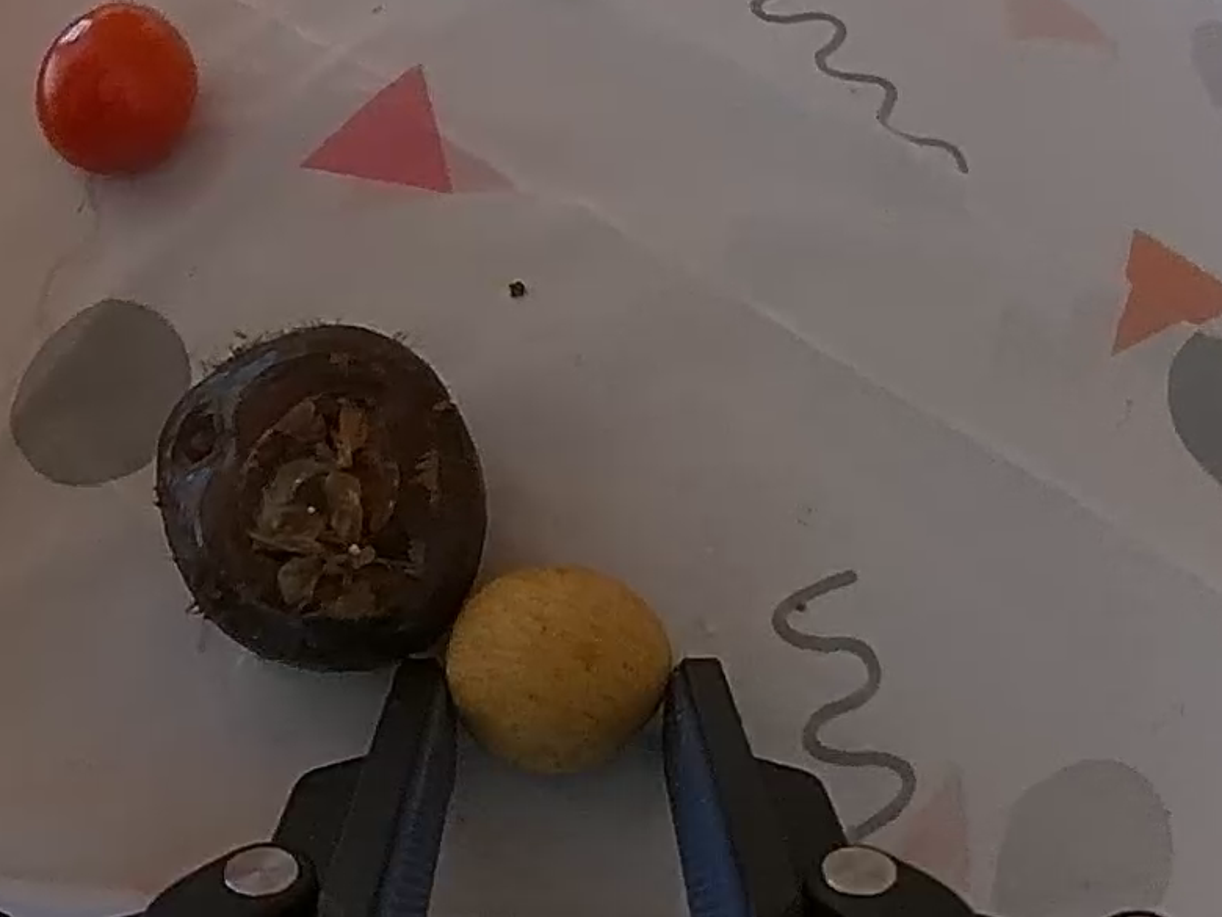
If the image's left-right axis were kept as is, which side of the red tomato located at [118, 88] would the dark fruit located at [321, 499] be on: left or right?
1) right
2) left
1
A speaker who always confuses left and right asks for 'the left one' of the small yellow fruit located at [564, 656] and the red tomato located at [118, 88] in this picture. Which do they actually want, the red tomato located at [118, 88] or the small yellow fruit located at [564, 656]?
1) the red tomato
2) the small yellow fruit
2
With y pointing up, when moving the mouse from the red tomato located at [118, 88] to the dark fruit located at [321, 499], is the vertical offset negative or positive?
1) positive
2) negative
2
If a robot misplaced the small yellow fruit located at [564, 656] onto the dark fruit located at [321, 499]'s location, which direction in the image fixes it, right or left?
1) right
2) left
1
